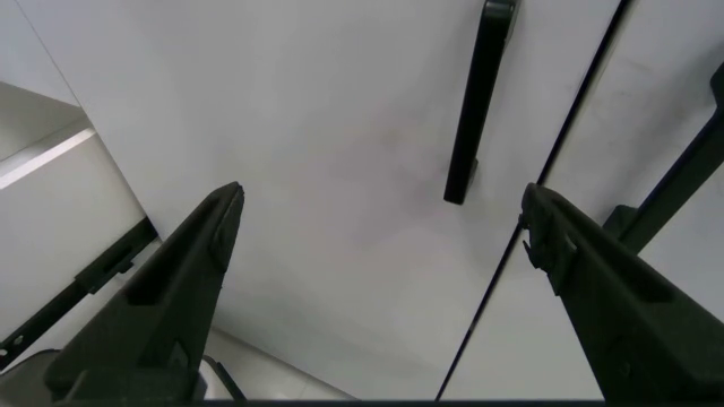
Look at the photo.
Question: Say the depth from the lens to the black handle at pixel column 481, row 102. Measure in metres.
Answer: 0.173 metres

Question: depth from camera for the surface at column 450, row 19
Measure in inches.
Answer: 6.6 inches

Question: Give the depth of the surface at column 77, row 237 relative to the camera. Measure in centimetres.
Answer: 39.9 centimetres

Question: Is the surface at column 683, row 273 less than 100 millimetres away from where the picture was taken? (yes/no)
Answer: No

